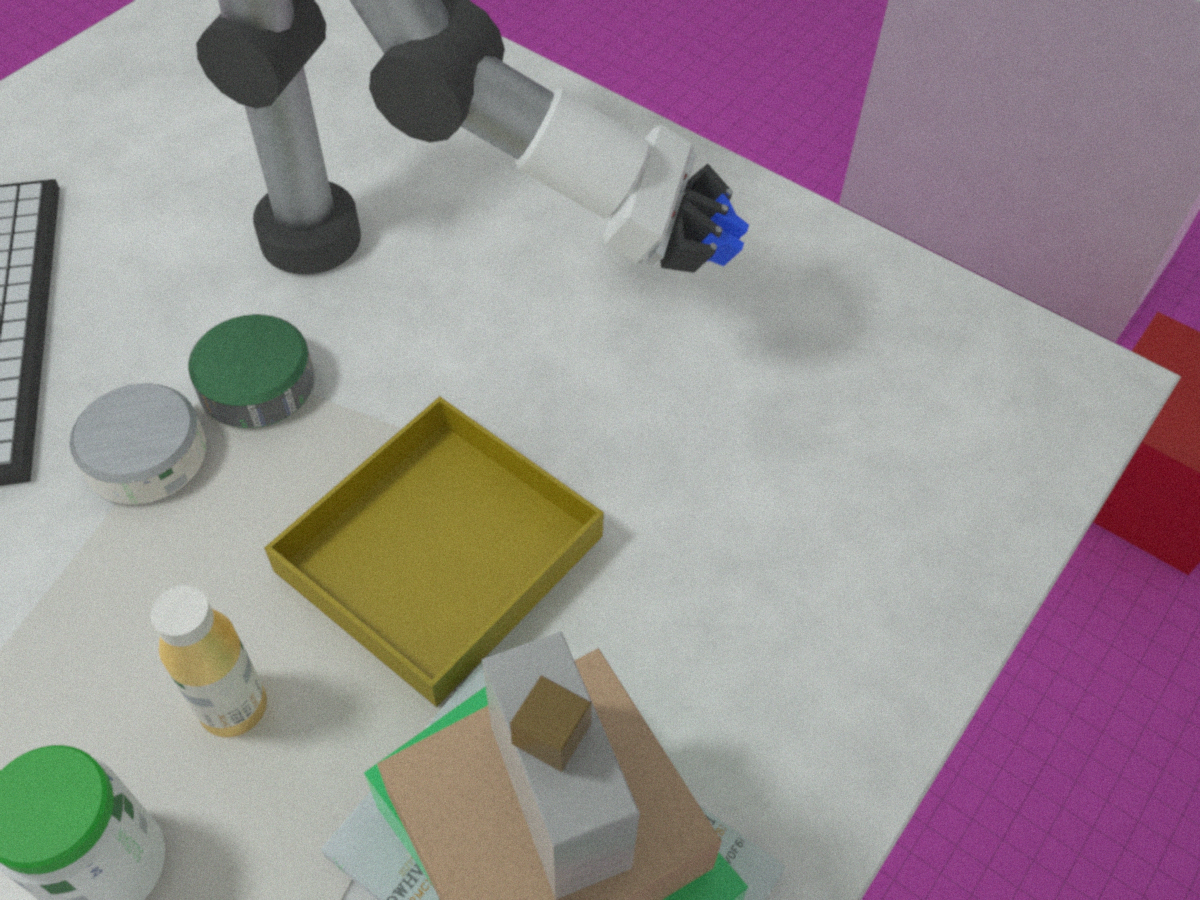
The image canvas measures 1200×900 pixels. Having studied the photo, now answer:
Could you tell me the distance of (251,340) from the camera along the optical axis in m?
0.873

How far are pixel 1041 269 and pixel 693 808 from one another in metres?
1.784

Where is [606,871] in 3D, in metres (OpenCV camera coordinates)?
(0.003, 0.197, 0.564)

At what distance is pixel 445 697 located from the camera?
2.469 feet

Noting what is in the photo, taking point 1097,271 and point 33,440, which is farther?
point 1097,271

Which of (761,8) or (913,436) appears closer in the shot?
(913,436)

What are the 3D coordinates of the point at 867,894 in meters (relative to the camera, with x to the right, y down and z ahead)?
(0.352, 0.584, 1.587)

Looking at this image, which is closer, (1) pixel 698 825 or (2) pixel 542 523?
(1) pixel 698 825

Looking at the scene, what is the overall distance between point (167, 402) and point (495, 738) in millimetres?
381

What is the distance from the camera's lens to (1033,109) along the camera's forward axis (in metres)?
1.941

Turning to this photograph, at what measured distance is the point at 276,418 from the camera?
34.12 inches

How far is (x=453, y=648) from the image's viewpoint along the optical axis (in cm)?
77.1

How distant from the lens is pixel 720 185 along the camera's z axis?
811mm

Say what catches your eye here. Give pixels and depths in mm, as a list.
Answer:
- block (551,723): 507 mm
- box (576,799): 514 mm

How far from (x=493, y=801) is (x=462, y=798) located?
1.5 centimetres

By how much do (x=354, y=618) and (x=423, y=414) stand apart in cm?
16.2

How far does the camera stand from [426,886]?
67.4 cm

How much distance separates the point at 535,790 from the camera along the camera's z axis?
0.516 m
